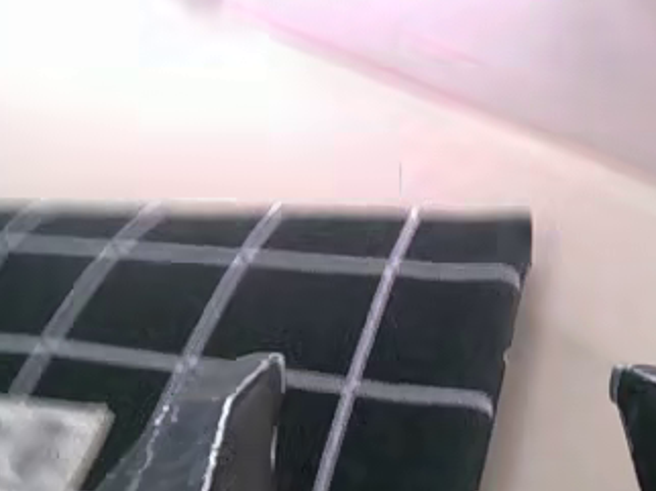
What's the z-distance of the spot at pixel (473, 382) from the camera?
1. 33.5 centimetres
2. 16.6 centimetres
2.
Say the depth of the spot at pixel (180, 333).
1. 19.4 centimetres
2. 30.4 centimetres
1.
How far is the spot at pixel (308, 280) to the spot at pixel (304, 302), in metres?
0.008 metres
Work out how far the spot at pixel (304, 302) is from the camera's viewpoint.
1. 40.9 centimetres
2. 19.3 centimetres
2.
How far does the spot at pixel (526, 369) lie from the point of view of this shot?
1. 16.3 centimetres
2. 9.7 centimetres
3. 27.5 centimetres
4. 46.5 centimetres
1.
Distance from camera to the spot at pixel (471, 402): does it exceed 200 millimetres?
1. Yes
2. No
2.
